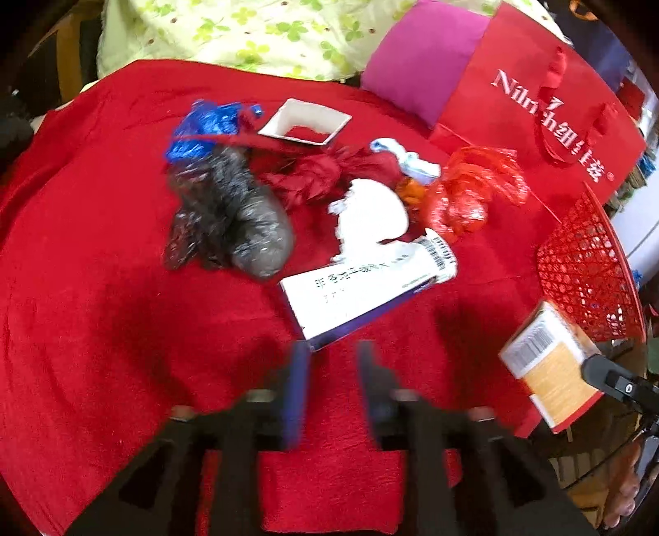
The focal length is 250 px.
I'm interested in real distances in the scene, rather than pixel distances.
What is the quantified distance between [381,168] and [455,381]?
196 millimetres

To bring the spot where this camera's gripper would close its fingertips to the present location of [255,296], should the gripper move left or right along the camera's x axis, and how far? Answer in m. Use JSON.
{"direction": "left", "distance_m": 0.049}

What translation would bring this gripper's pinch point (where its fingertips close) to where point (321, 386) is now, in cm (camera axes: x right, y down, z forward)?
(-0.4, 2.8, 1.2)

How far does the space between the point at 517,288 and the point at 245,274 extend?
0.29m

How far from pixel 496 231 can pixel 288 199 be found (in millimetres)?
278

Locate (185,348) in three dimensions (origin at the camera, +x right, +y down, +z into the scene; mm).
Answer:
(-90, 42, 137)

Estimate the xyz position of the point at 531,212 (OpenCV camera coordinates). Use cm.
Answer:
(35.8, -12.2, 32.7)

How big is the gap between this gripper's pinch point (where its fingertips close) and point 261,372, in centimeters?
4.5

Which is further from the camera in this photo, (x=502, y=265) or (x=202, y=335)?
(x=502, y=265)

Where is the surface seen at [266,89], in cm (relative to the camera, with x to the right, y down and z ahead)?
(-13.1, -40.3, 40.5)

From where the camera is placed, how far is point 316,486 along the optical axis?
11.0 cm

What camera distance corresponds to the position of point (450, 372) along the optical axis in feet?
0.54

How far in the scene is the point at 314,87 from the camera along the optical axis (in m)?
0.46

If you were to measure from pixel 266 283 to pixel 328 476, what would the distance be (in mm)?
133

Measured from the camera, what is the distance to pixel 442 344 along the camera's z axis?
174 mm

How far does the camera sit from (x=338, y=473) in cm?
11.7

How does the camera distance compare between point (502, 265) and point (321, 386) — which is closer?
point (321, 386)

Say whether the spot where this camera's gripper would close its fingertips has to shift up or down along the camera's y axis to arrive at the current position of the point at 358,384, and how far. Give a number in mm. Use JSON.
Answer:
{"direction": "down", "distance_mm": 29}

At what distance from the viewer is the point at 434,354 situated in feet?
0.55

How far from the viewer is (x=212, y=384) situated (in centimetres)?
13.0

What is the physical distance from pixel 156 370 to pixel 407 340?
17.0 cm

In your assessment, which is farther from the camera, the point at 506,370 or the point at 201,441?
the point at 506,370

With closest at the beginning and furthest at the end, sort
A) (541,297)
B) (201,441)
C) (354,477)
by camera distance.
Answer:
(201,441) → (354,477) → (541,297)

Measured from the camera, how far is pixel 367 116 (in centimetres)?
38.5

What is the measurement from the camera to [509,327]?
7.91 inches

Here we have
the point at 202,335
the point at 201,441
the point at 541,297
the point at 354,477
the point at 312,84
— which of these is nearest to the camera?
the point at 201,441

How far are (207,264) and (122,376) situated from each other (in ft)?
0.34
